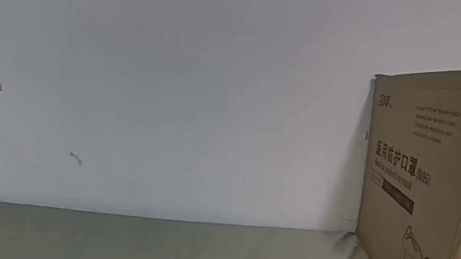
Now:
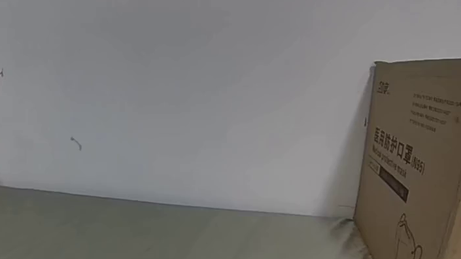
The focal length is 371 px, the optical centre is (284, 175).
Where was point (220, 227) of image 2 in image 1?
[223, 243]
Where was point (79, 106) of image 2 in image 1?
[79, 121]
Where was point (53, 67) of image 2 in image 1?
[52, 81]
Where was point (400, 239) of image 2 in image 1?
[406, 251]
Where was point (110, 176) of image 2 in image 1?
[110, 191]
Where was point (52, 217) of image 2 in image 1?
[53, 233]
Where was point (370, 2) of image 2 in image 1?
[370, 15]
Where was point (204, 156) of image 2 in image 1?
[206, 171]
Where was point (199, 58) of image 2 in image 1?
[200, 72]
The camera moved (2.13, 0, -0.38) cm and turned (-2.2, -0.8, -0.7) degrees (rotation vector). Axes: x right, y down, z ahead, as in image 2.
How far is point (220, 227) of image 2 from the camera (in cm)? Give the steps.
In image 1: (223, 243)
Lens distortion: small
Without the rotation = (223, 243) rotated by (2.2, 0.8, 0.7) degrees = (228, 228)
Disparity in x = 228 - 220 = 8 px, too small to triangulate
Depth by eye ≈ 98.9 cm
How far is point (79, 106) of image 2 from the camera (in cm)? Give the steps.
In image 1: (79, 121)
Lens distortion: too large to triangulate
Depth by eye ≈ 105.2 cm
